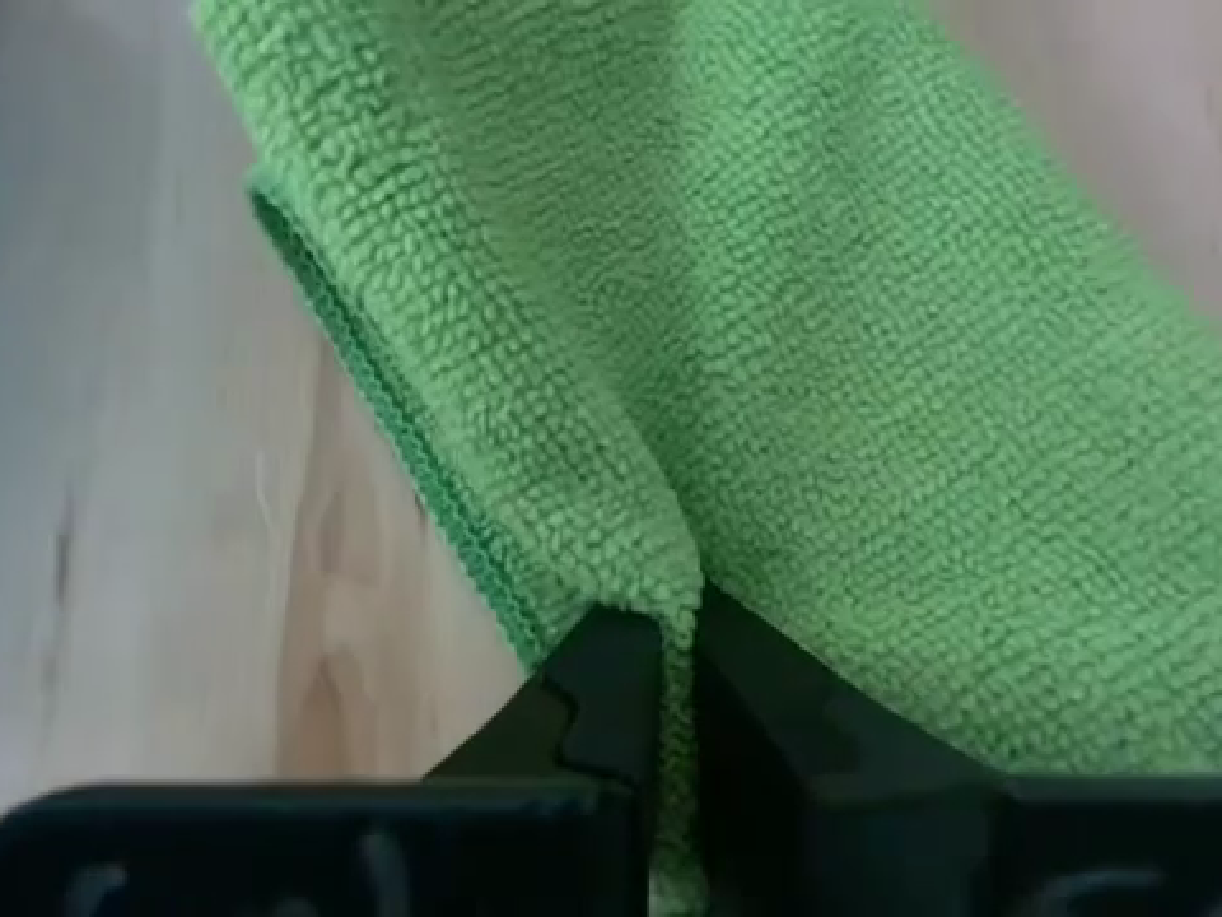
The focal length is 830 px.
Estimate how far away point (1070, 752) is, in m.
0.096
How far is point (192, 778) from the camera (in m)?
0.110
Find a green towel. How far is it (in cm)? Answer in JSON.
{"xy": [762, 342], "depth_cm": 11.4}
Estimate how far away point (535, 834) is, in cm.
3.5
